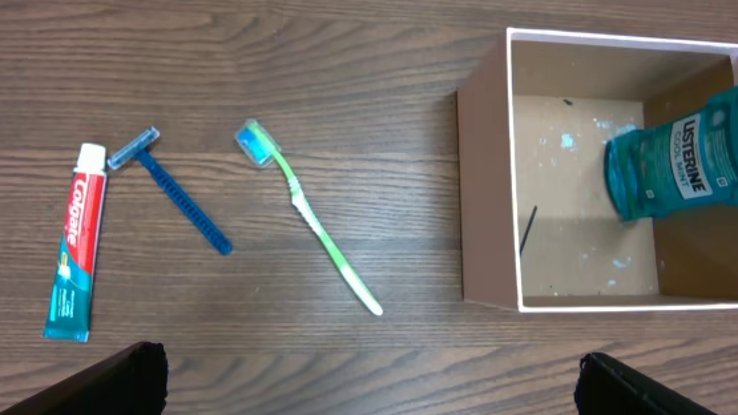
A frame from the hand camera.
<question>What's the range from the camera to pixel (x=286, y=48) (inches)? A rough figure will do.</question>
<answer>15</answer>
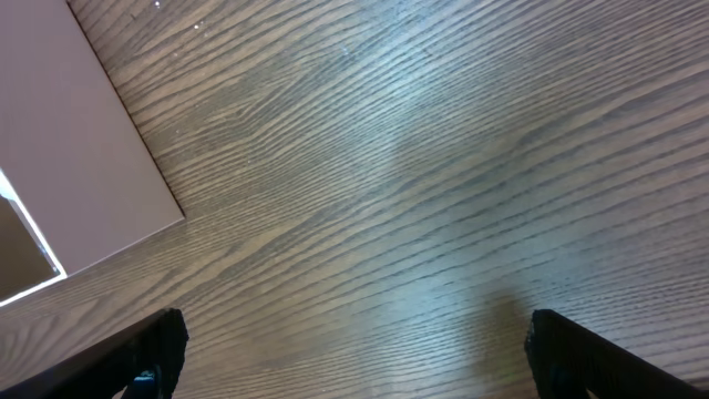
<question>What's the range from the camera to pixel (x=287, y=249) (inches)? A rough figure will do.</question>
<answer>11</answer>
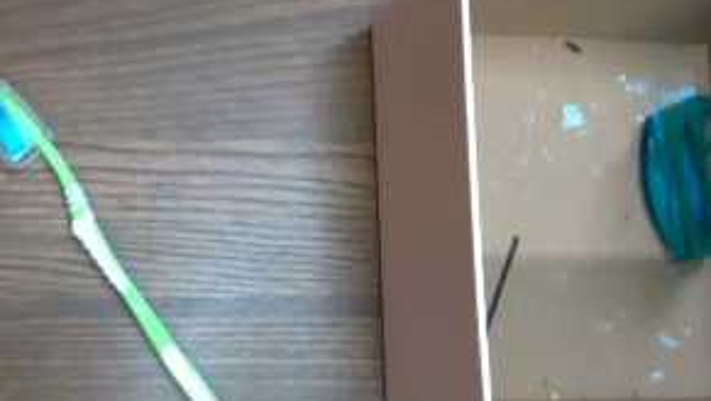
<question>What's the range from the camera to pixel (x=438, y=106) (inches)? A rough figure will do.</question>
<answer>12</answer>
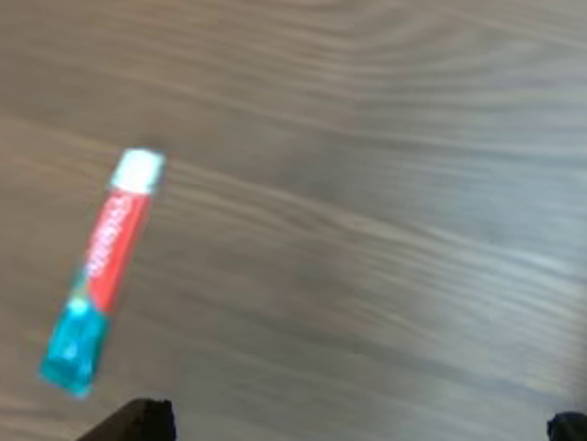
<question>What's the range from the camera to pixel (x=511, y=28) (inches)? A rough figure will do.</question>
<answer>15</answer>
